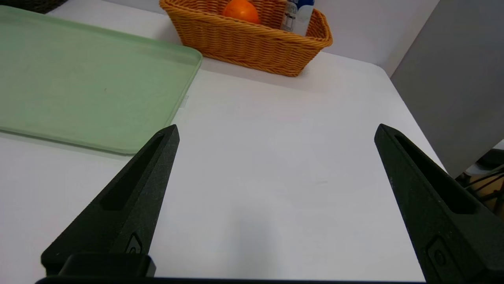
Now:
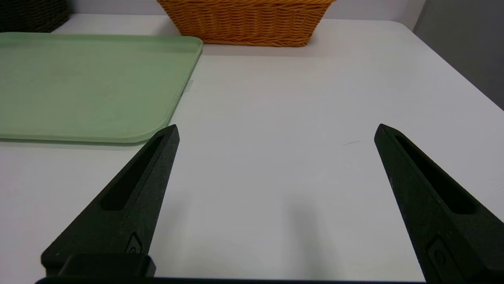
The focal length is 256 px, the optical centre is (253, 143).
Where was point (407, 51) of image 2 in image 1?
[382, 98]
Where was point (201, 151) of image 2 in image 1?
[191, 170]
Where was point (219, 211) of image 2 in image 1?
[201, 231]
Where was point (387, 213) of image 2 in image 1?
[340, 250]
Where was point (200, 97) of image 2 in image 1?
[194, 114]
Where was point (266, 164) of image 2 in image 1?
[247, 191]
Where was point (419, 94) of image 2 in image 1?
hidden
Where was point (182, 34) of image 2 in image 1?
[183, 43]
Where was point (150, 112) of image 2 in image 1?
[146, 123]
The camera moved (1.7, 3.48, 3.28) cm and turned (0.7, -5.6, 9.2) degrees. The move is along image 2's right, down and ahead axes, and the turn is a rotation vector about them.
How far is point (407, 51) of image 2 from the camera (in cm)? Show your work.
Match in image 1: (382, 98)
Lens distortion: small
Corrected for the turn = (382, 98) rotated by (-0.7, 5.6, -9.2) degrees = (405, 76)
Disparity in y = 76 - 51 = 25 px
Pixels from centre = 76 - 143 = -67 px
Depth = (focal length · move down - pixels from centre · move ahead) / disparity = (256 · 3.48 - (-67) · 3.28) / 25 = (890.88 - (-219.76)) / 25 = 1110.64 / 25 = 44.4 cm
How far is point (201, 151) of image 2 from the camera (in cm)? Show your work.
Match in image 1: (191, 170)
Lens distortion: small
Corrected for the turn = (191, 170) rotated by (-0.7, 5.6, -9.2) degrees = (222, 180)
Disparity in y = 180 - 151 = 29 px
Pixels from centre = 180 - 143 = 37 px
Depth = (focal length · move down - pixels from centre · move ahead) / disparity = (256 · 3.48 - 37 · 3.28) / 29 = (890.88 - 121.36) / 29 = 769.52 / 29 = 26.5 cm
